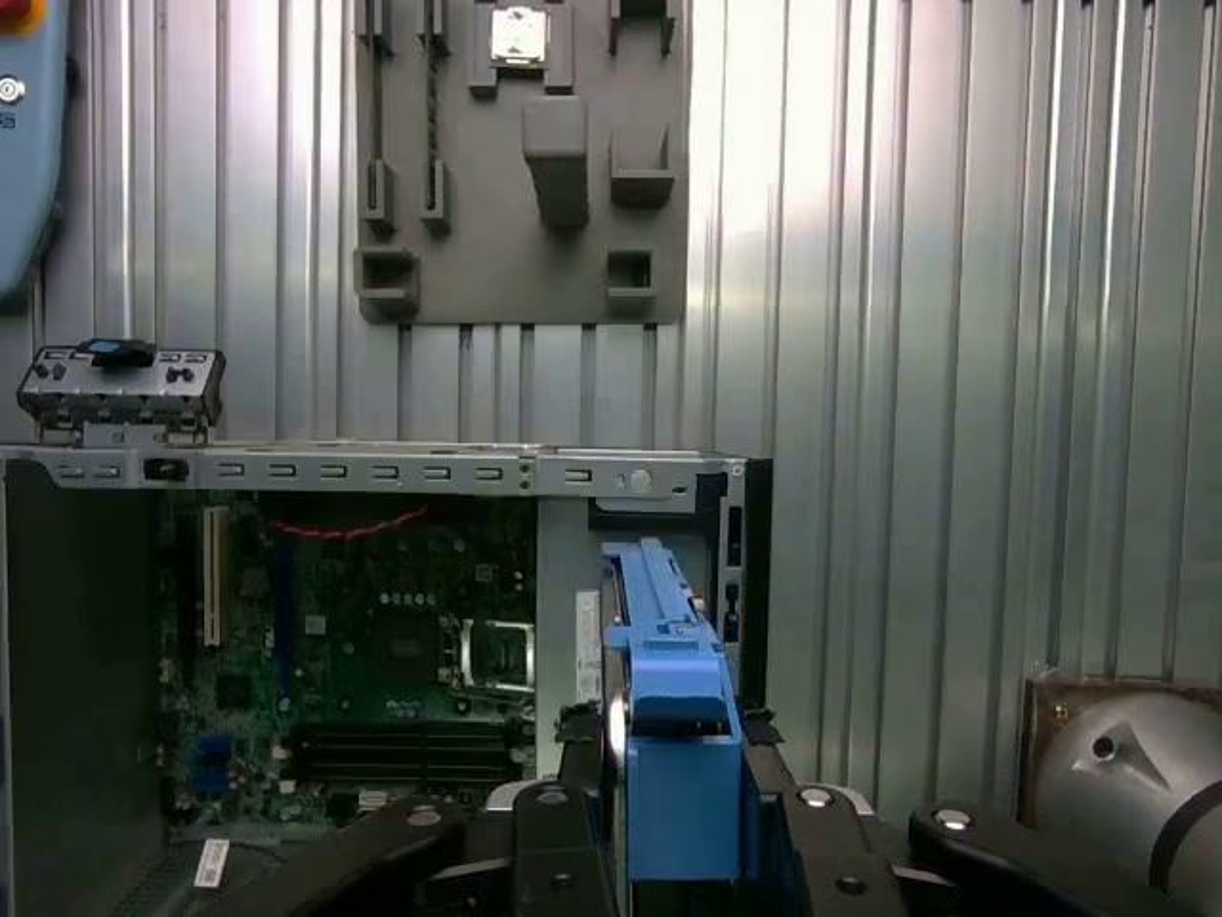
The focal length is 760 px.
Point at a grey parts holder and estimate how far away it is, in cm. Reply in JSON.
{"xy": [503, 90], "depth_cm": 47.2}
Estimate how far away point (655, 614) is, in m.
0.181
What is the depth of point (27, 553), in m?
0.357
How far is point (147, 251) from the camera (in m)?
0.477
